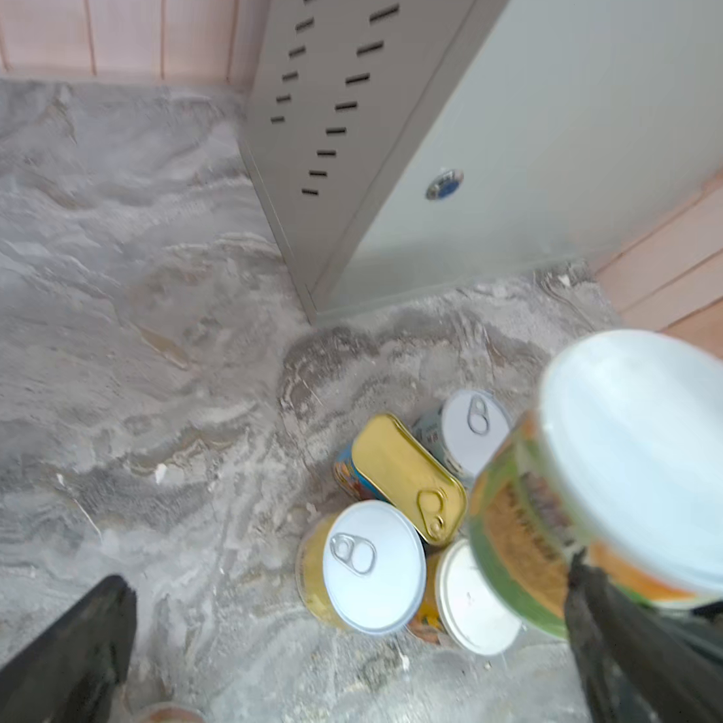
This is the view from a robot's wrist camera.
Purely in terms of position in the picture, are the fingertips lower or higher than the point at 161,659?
higher
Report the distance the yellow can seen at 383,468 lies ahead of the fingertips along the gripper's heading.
19.8 centimetres
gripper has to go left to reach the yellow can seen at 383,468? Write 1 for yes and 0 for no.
0
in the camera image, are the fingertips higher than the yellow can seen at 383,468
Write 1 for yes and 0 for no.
0
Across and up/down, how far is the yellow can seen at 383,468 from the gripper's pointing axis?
right 3.1 centimetres / down 14.3 centimetres
